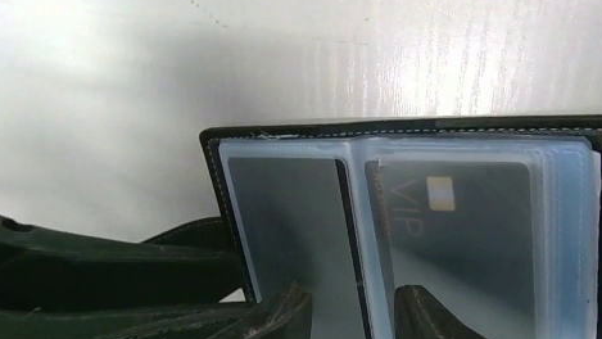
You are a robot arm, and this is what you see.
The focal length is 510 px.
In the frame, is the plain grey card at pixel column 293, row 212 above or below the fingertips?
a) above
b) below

a

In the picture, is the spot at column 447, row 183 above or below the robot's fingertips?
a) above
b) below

a

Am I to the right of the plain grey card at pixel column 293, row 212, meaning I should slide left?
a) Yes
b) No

a

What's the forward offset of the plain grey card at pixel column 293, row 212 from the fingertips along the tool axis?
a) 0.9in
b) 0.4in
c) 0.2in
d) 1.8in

d

